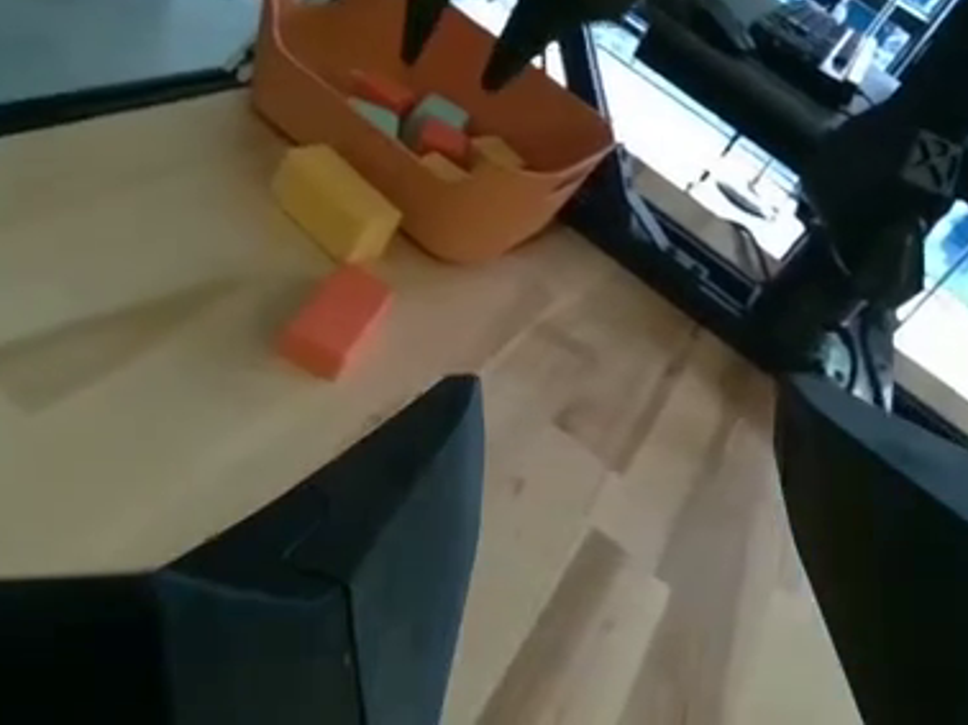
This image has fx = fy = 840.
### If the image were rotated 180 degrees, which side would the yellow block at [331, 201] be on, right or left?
right

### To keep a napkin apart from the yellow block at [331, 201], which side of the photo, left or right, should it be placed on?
right

